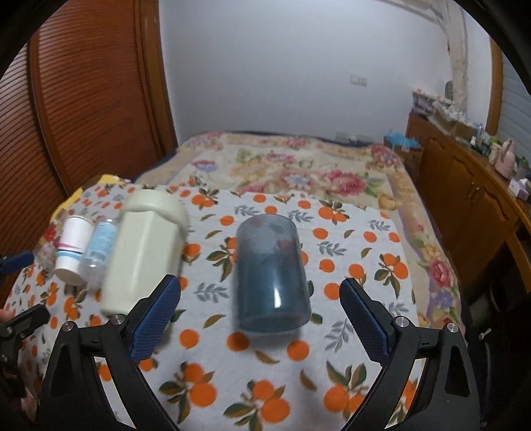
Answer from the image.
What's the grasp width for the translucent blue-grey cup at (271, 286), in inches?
2.3 in.
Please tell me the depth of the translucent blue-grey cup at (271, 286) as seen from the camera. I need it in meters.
0.149 m.
